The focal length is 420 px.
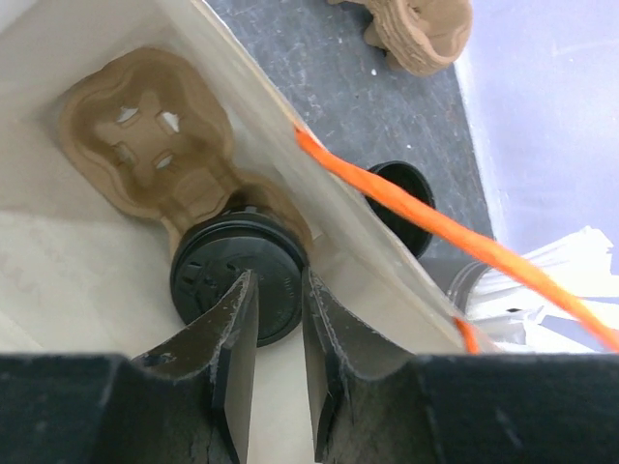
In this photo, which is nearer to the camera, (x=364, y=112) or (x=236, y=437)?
(x=236, y=437)

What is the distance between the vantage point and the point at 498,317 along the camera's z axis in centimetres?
30.1

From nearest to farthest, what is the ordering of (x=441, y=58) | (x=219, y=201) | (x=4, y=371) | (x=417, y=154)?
(x=4, y=371) → (x=219, y=201) → (x=441, y=58) → (x=417, y=154)

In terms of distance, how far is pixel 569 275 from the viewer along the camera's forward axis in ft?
0.927

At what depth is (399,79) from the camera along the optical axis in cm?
51.7

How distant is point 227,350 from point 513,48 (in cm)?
59.7

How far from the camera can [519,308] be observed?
0.981 feet

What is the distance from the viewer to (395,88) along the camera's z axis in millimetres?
512

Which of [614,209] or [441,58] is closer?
[441,58]

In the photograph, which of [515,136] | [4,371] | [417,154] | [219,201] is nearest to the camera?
[4,371]

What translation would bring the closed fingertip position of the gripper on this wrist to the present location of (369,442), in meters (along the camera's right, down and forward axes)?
(0.018, 0.009, -0.097)

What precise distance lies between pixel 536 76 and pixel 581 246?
32.9 centimetres

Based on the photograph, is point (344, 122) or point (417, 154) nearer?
point (344, 122)

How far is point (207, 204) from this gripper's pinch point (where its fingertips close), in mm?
183

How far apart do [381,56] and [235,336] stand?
48.4 cm

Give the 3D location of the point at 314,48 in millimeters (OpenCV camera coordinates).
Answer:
(5, -196, 447)

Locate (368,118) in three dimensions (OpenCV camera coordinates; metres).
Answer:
(0.068, -0.131, 0.487)

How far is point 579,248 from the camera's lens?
0.292m

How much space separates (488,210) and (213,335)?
597 millimetres

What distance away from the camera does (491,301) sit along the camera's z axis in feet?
1.042

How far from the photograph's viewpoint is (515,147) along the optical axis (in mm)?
579

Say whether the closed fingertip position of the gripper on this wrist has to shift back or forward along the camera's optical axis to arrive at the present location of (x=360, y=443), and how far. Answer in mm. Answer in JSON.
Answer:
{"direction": "back", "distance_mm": 91}

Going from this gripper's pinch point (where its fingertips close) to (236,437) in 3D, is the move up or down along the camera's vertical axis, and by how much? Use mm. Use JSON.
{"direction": "down", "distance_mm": 23}

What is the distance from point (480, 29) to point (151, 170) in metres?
0.482

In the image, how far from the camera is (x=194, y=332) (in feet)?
0.293

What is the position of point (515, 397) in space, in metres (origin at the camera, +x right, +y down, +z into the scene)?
(0.016, 0.013, 0.033)

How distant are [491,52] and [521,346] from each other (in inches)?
17.31
